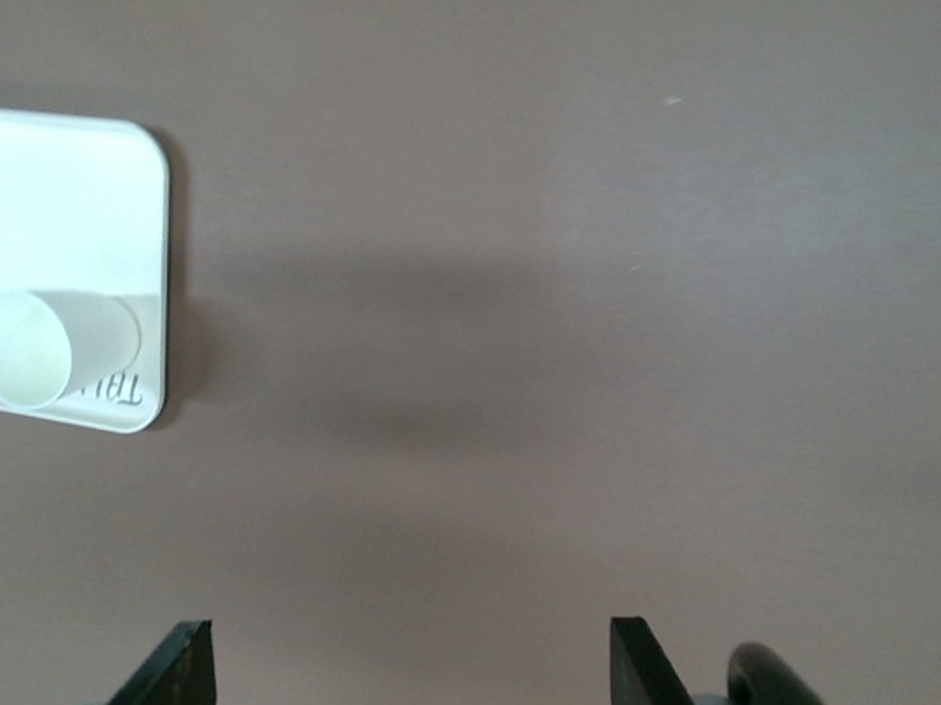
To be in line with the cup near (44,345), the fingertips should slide 25.4 cm left.
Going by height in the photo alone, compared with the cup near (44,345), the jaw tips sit lower.
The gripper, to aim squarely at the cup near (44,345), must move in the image up.
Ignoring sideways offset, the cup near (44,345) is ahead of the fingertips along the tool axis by 28.0 cm.
